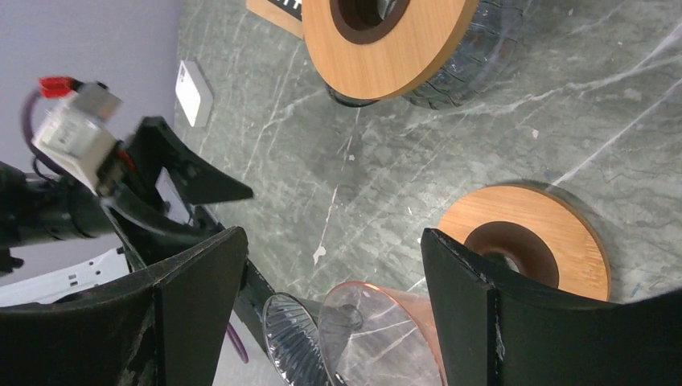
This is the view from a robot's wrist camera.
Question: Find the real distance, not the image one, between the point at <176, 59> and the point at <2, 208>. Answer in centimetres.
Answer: 53.3 centimetres

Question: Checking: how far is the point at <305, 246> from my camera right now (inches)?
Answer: 17.6 inches

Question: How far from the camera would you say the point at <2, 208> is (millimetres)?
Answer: 249 millimetres

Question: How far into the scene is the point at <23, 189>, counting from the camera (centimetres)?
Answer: 26.5 centimetres

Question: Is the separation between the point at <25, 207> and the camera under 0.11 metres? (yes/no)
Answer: No

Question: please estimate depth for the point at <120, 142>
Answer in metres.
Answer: 0.291 metres

